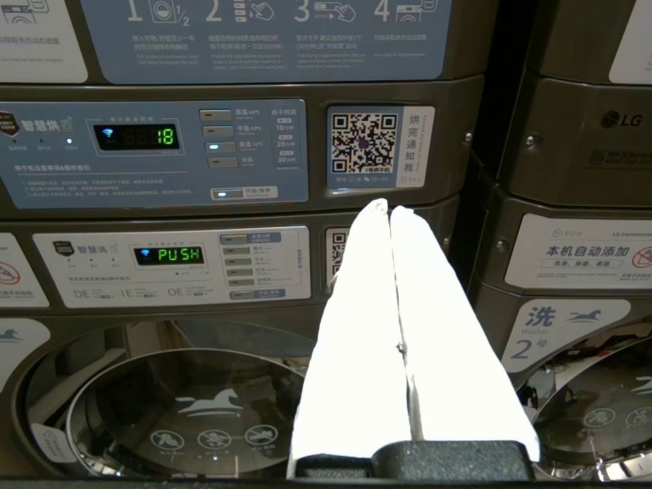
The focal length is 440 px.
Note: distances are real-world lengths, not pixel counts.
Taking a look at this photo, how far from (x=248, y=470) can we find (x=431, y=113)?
0.666 m

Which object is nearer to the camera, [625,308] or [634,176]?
[634,176]

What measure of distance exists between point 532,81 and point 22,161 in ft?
1.553

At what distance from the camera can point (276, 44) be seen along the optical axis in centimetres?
35.7

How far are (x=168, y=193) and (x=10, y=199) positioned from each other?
14.7 cm

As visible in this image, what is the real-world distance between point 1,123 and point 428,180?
382 millimetres

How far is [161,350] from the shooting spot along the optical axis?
1.895 ft

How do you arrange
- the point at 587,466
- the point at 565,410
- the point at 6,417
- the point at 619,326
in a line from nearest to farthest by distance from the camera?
the point at 619,326, the point at 6,417, the point at 565,410, the point at 587,466

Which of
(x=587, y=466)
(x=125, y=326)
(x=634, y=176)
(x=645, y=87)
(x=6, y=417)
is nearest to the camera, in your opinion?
(x=645, y=87)

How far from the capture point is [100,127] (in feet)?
1.271

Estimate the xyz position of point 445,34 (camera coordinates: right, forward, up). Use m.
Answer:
(0.099, 0.366, 0.175)

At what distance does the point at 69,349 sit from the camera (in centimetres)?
56.8

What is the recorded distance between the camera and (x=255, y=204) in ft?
1.453

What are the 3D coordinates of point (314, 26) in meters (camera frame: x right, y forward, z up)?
(-0.009, 0.352, 0.171)

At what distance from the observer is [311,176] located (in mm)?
433

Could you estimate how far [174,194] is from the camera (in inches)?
16.88

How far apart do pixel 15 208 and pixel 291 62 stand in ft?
0.981

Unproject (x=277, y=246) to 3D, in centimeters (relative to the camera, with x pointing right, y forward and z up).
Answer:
(-5.1, 47.7, -0.2)

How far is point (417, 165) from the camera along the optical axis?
0.437m

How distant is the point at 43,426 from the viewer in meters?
0.672

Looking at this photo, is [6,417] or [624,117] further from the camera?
[6,417]

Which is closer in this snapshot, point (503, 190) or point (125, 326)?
point (503, 190)

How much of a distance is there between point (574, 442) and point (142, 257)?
2.551ft
